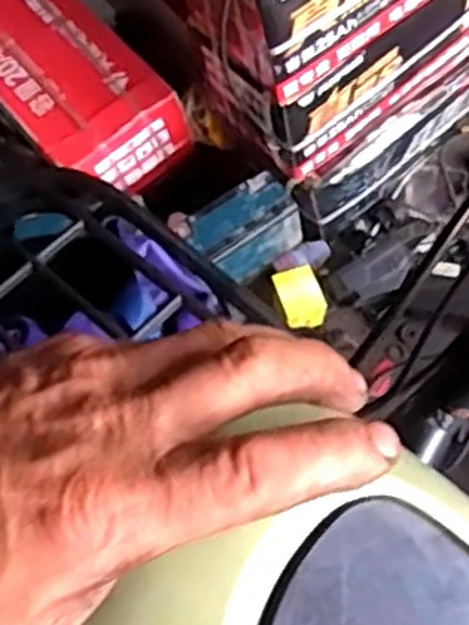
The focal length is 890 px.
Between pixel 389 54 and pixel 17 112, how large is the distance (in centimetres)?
56.0

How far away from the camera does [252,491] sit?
22.3cm

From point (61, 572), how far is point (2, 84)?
122.1cm

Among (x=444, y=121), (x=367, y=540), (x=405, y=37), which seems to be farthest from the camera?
(x=444, y=121)

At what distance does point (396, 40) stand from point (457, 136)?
0.325 metres

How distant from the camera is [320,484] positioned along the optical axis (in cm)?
23.2

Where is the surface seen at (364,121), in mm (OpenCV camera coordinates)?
(177, -262, 1185)

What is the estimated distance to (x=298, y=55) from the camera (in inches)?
37.64

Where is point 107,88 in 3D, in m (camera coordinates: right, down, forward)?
(-0.183, -0.326, 1.281)

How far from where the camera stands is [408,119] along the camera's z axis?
1216mm

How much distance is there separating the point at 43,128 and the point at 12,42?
0.516ft

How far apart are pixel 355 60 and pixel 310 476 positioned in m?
0.896

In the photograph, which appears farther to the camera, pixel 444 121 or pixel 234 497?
pixel 444 121

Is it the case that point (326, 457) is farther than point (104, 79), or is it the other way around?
point (104, 79)

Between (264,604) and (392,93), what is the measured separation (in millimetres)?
1024

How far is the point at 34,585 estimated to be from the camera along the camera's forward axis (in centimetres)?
22.3

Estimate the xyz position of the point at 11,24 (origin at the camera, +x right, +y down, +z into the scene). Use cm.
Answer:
(-34.0, -44.1, 135.0)

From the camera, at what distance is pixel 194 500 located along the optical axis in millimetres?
223

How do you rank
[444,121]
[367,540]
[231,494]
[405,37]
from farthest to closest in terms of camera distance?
[444,121], [405,37], [367,540], [231,494]

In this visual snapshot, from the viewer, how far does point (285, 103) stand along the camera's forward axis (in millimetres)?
1019

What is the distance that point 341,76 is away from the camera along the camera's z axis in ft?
3.456

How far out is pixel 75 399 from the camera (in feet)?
0.794

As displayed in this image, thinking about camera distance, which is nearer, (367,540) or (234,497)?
(234,497)
